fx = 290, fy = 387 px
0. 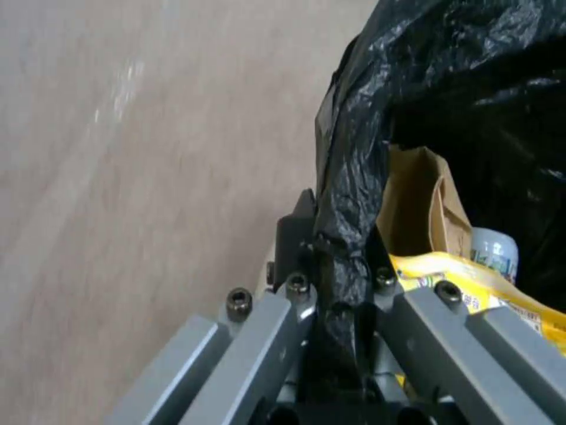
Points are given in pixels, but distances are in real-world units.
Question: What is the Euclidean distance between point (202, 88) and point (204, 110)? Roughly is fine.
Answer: 4 cm

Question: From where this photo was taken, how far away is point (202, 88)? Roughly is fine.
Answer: 48 cm

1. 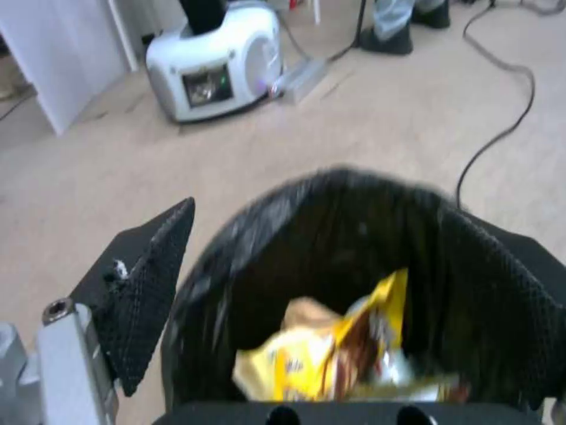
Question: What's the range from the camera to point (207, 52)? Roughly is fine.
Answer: 94 cm

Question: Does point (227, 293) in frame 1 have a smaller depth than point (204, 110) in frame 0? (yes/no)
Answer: yes

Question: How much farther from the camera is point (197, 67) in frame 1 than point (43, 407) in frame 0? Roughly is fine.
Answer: 63 cm

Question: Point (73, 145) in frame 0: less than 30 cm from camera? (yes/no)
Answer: no

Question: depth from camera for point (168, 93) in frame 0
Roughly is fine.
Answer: 47 cm

